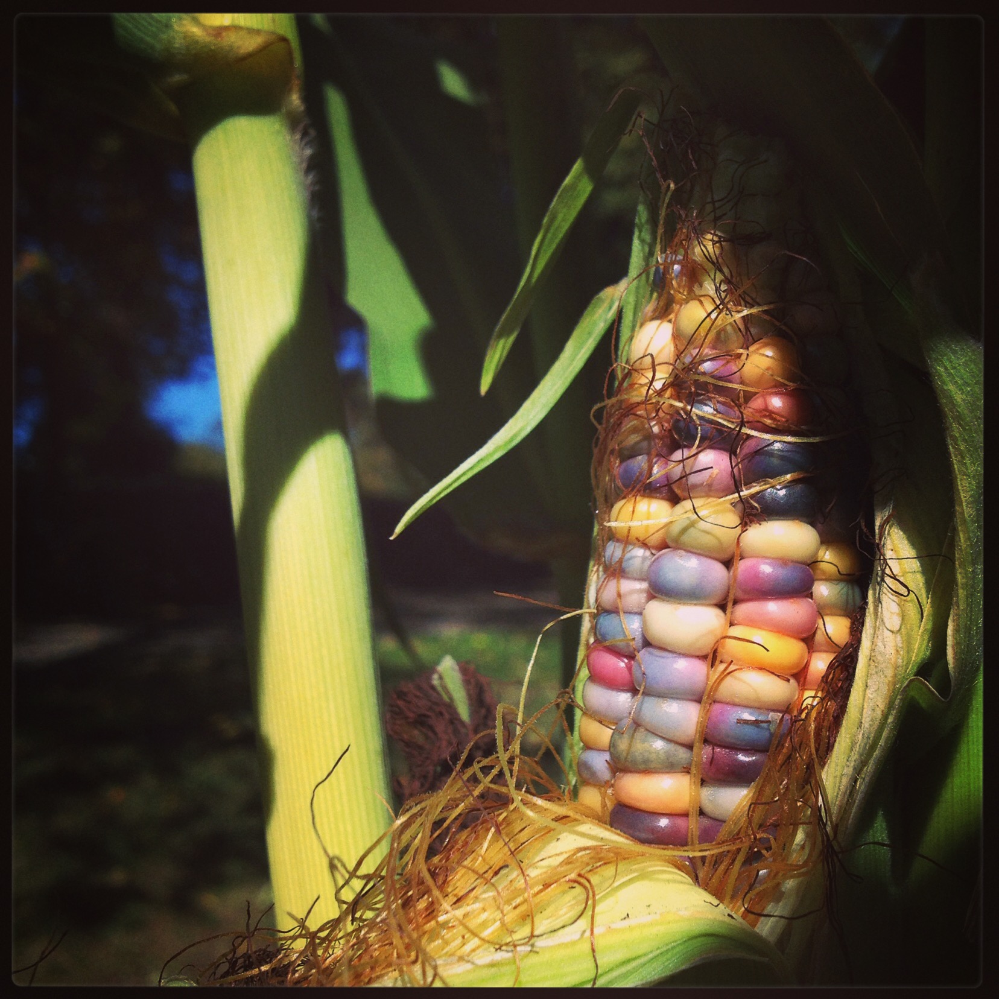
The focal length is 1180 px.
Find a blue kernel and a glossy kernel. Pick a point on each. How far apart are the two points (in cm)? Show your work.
Blue kernel: at (688, 577), depth ~ 15.3 cm
Glossy kernel: at (762, 650), depth ~ 15.1 cm
Difference in the image plane ~ 1.3 cm
Depth difference = 15.3 - 15.1 = 0.2 cm
Distance = sqrt(difference in the image plane**2 + depth difference**2) = sqrt(1.3**2 + 0.2**2) = 1.3 cm
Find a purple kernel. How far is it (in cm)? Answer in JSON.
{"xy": [662, 826], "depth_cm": 15.5}
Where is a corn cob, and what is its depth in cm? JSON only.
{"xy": [721, 523], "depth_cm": 15.3}
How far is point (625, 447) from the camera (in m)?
0.167
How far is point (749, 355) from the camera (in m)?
0.155
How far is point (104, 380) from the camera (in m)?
0.227
